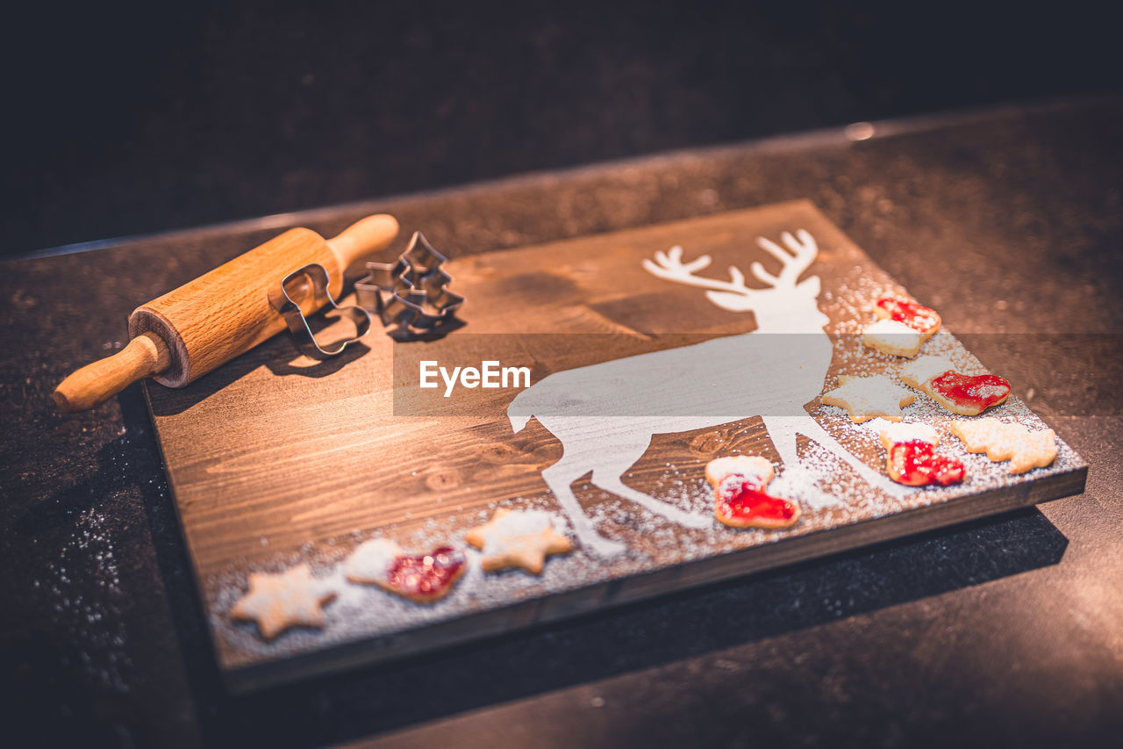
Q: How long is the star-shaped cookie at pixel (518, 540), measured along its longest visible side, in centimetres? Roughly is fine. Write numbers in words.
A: Five centimetres
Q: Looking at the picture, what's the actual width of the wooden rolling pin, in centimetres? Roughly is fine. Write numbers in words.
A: Five centimetres
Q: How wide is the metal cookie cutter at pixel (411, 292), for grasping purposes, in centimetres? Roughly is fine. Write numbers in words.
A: Six centimetres
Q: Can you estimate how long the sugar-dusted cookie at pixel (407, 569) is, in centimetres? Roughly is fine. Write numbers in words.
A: Six centimetres
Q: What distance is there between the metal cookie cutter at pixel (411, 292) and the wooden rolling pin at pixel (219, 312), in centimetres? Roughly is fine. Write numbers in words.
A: Twelve centimetres
